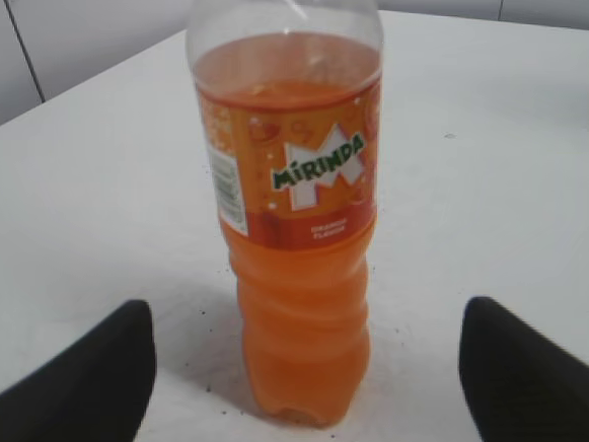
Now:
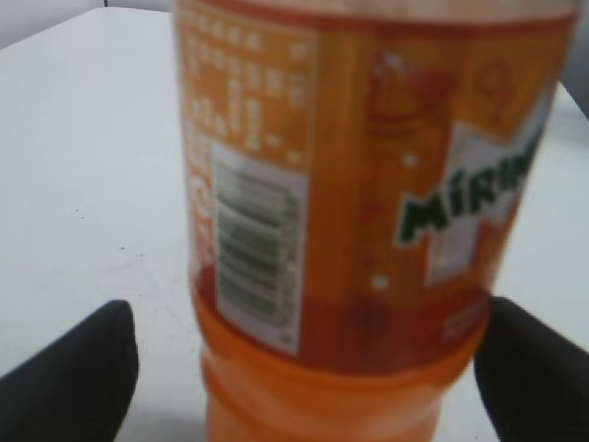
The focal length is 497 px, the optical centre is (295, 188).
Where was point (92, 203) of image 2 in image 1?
hidden
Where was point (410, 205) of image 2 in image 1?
[274, 174]
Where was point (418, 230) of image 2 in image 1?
[282, 184]
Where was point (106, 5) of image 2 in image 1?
out of view
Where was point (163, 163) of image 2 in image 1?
hidden
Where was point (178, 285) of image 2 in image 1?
hidden
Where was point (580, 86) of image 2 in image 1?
out of view
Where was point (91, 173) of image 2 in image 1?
hidden
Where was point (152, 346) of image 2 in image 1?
hidden
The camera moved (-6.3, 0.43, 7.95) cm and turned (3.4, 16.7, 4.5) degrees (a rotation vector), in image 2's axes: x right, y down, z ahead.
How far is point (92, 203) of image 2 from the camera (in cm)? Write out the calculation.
Match in image 1: hidden, so can't triangulate
Estimated depth ≈ 30.5 cm
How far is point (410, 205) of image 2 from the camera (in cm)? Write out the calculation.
Match in image 1: (274, 174)
Lens distortion: small
Corrected for the turn = (274, 174) rotated by (-3.4, -16.7, -4.5) degrees = (123, 211)
Parallax in x = 123 − 410 = -287 px
Pixels from centre = 123 − 295 = -172 px
Depth = (focal length × move right − pixels from centre × move ahead) ÷ parallax = (497 × (-6.3) − (-172) × 7.95) ÷ (-287) = (-3131.1 − (-1367.4)) ÷ (-287) = -1763.7 ÷ (-287) = 6.1 cm
